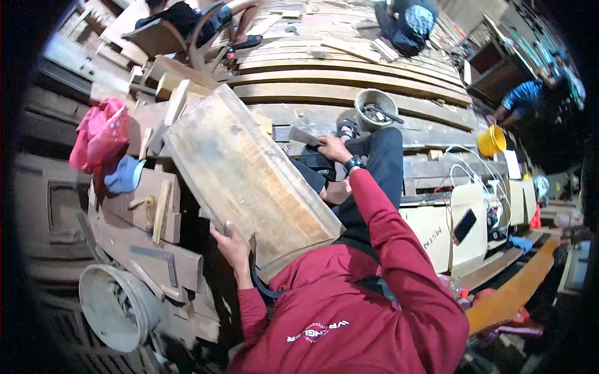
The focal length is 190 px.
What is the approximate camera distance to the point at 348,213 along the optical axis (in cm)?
54.7

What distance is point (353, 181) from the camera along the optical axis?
520 mm

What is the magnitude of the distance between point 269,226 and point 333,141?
0.323m

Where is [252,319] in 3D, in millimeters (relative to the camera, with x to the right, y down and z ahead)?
(-134, 336, 370)

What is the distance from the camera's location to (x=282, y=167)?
0.511 m

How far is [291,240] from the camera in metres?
0.492

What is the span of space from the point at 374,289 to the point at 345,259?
117 mm

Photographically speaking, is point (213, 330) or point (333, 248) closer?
point (333, 248)

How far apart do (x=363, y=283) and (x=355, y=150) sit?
0.537 metres

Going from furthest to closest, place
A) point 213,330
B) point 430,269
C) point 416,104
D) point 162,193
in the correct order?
point 416,104, point 213,330, point 162,193, point 430,269

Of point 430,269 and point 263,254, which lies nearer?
point 430,269

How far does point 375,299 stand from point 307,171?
423 mm

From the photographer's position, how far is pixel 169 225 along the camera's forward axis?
474 mm

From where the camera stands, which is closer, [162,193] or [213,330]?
[162,193]

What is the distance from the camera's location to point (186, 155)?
47.9cm

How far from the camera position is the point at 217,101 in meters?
0.507

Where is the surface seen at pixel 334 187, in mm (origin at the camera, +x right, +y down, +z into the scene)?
(93, 12, 626)

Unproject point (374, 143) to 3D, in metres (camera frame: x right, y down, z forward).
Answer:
(0.235, -0.139, 0.625)

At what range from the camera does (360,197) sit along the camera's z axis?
0.484 m

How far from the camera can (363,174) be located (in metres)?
0.504

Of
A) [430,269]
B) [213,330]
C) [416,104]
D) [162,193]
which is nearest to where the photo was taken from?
[430,269]

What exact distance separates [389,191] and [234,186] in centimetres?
44.5

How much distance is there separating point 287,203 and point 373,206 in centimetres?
22.0
